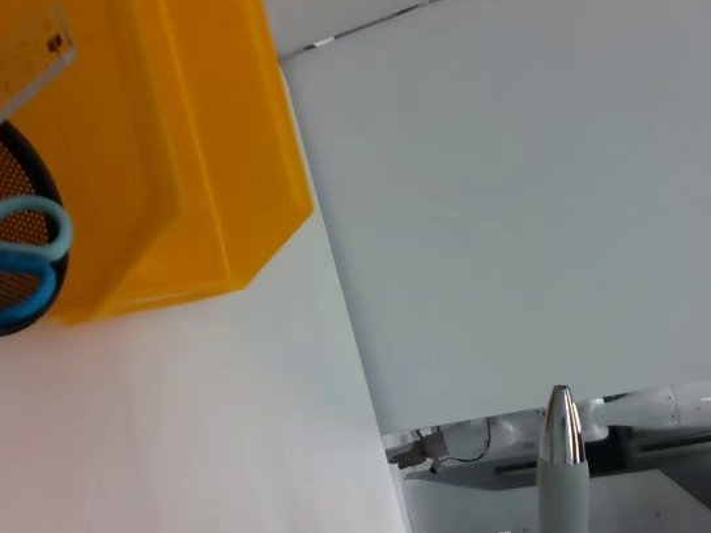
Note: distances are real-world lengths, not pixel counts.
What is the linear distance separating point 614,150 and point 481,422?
3.875 ft

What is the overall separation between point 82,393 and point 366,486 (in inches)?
14.25

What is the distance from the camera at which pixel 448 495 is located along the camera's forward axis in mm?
2010

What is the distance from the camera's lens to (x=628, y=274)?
2.339ft

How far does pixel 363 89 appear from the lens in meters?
0.782

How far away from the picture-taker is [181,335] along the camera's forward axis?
1.719ft

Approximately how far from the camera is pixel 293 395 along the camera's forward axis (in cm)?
64.2

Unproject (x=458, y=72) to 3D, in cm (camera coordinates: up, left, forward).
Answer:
(18.3, -9.6, 74.8)

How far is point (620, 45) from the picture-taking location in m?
0.695

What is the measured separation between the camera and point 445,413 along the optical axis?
0.787 meters

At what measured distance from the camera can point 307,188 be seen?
18.41 inches

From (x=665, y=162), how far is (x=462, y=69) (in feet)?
0.662

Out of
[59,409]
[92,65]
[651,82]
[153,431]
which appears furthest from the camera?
[651,82]

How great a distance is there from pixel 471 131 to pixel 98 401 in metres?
0.445

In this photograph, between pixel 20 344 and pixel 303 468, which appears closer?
pixel 20 344

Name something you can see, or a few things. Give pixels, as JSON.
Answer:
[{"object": "clear ruler", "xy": [15, 67]}]

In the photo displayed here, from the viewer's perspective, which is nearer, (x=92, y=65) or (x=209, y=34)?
(x=92, y=65)

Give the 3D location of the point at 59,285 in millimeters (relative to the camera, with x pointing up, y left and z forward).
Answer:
(-7, 105, 286)
